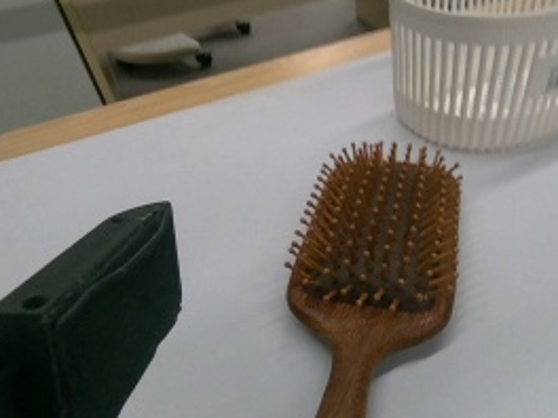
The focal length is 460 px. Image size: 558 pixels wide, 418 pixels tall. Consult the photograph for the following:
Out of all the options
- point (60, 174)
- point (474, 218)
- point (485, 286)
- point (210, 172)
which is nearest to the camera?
point (485, 286)

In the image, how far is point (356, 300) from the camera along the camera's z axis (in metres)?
0.217

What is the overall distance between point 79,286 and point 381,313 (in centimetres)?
16.6

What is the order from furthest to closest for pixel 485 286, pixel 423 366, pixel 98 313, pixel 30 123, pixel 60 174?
pixel 30 123 > pixel 60 174 > pixel 485 286 > pixel 423 366 > pixel 98 313

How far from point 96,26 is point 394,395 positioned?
136.1 centimetres

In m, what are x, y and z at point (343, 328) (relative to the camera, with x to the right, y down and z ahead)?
(0.030, 0.054, 0.209)

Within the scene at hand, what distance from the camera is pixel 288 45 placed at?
1984 mm

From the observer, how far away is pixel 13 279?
292 mm

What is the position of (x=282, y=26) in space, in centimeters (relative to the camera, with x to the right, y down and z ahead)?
(1.9, -86.4, 214.8)

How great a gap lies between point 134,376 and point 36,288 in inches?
0.90

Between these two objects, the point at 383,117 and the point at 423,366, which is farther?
the point at 383,117

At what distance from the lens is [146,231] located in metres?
0.084

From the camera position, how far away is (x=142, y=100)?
484mm

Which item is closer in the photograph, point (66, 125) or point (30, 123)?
point (66, 125)

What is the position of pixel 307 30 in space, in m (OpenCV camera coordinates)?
(0.134, -0.821, 2.078)

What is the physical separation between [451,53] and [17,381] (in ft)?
0.900

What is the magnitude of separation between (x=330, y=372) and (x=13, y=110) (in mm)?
1371

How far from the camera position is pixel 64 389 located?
0.210 ft

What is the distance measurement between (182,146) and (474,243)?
0.764 feet

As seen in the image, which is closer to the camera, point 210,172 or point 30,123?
point 210,172

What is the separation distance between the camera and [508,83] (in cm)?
26.5

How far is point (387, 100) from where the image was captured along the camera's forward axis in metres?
0.381

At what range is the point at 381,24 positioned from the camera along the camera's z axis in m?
1.917
